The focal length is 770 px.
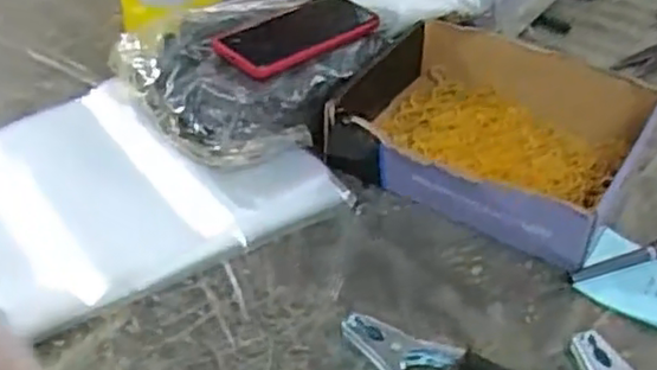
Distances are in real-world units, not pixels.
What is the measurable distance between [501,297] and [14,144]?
18.98 inches

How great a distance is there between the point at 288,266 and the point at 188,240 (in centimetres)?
9.0

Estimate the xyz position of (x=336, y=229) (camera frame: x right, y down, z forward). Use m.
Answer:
(0.007, 0.039, 0.670)

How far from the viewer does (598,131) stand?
2.385ft

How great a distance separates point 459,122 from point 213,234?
262 mm

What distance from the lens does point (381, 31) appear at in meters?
0.783

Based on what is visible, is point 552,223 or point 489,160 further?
point 489,160

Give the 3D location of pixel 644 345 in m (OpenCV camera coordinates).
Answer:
(0.235, 0.120, 0.588)

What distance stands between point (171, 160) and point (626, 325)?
0.411 meters

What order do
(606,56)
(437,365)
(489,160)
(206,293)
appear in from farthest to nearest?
(606,56) > (489,160) > (206,293) > (437,365)

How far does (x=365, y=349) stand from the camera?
1.837 feet

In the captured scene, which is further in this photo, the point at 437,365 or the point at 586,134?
the point at 586,134

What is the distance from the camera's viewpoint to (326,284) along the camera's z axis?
24.57 inches

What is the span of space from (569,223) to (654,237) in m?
0.103

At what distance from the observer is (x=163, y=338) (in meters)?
0.591

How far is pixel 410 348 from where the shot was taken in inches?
22.08

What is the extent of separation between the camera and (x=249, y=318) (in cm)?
60.3

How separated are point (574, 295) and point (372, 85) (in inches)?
10.62

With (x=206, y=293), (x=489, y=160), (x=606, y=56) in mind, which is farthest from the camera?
(x=606, y=56)

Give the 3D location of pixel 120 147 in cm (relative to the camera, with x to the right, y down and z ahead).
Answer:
(-20.3, -3.6, 74.0)

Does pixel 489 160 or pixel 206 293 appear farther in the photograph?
pixel 489 160

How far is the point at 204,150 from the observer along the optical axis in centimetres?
70.0

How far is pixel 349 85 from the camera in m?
0.728
